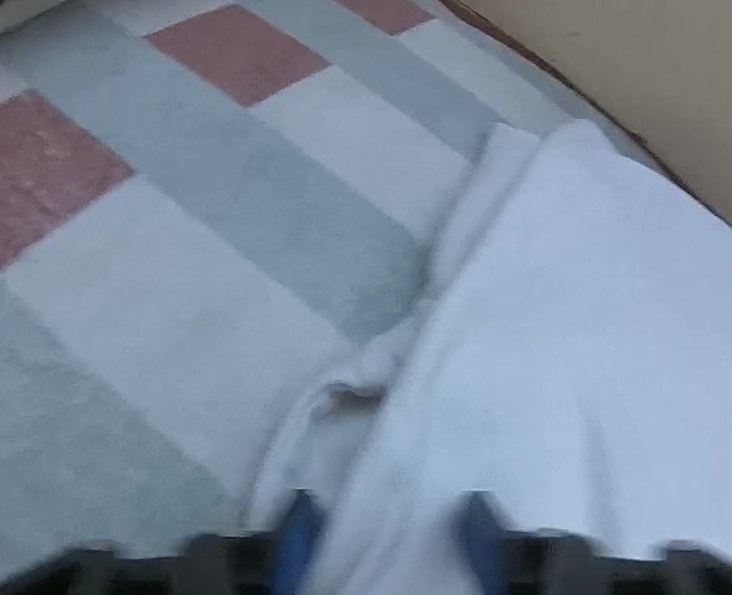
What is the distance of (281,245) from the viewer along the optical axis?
21.6 centimetres

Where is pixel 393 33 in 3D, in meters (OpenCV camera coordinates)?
(0.015, -0.158, 0.346)

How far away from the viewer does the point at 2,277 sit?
0.165 meters

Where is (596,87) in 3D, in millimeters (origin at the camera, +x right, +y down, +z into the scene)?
(163, -155, 407)

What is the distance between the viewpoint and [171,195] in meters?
0.209

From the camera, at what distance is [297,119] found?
0.857 ft

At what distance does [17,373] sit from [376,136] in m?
0.186

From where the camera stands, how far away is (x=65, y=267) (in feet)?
0.577

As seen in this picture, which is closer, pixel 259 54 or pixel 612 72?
pixel 259 54

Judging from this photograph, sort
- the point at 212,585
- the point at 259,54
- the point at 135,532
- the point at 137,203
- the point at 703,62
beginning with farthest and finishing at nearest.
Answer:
the point at 703,62 > the point at 259,54 > the point at 137,203 > the point at 135,532 > the point at 212,585

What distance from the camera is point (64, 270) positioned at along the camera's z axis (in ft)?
0.575

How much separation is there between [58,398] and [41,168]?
8.8 cm

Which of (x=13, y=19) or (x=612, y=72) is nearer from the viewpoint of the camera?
(x=13, y=19)

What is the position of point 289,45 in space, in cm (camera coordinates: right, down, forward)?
(-3.9, -12.9, 29.6)

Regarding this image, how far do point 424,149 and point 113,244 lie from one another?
15.4 centimetres

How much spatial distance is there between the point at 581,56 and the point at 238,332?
13.38 inches

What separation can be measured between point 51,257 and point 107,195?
0.033 meters

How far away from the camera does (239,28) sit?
0.287 meters

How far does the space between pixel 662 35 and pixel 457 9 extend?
0.476 feet

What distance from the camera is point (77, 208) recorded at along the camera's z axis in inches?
7.48

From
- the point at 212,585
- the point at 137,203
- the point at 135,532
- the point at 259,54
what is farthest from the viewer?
the point at 259,54

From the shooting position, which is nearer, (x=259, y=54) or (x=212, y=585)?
(x=212, y=585)

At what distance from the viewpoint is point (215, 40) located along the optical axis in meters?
0.274
